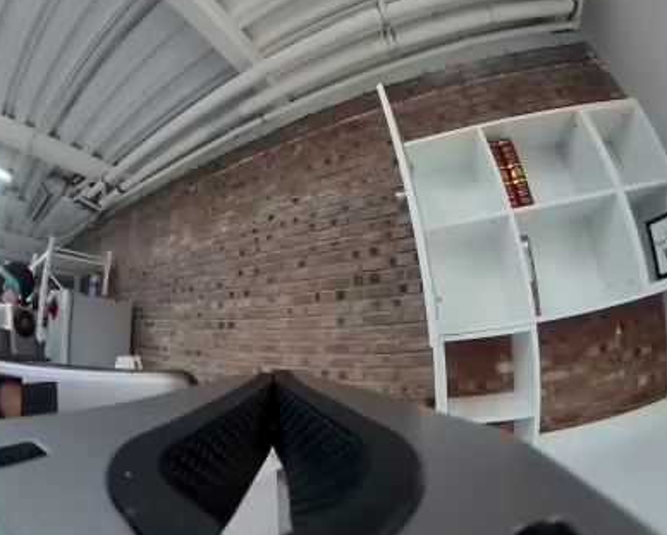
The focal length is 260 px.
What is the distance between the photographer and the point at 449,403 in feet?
2.96

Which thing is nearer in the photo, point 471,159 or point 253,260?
point 471,159

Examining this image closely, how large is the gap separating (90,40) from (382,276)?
6.945 ft

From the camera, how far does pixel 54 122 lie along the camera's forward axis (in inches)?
46.94

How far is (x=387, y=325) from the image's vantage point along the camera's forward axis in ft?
3.61

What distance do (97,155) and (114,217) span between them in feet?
2.34

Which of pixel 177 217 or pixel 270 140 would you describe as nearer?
pixel 270 140

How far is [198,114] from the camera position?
1207 millimetres

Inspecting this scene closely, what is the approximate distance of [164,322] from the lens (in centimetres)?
156.3

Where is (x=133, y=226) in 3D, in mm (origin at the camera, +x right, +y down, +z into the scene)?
(-1856, -371, 1954)

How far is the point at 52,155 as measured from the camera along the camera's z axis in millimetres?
1351

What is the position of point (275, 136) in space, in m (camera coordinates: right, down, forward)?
(-0.346, -0.836, 1.506)

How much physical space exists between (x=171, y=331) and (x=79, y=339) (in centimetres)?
67.7

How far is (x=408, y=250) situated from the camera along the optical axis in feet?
3.68

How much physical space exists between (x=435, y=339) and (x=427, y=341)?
0.60 m

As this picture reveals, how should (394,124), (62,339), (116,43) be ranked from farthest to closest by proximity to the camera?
(62,339) → (116,43) → (394,124)

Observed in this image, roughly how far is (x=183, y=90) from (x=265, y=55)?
25.69 inches

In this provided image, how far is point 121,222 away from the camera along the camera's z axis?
2.06 meters

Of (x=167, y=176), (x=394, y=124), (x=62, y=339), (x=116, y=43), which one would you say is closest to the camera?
(x=394, y=124)

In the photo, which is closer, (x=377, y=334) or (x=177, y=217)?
(x=377, y=334)

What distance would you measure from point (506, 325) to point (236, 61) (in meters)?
1.70

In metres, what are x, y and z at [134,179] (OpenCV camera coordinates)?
(-1.598, -0.714, 1.654)

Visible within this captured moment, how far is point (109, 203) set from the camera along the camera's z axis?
1876 mm
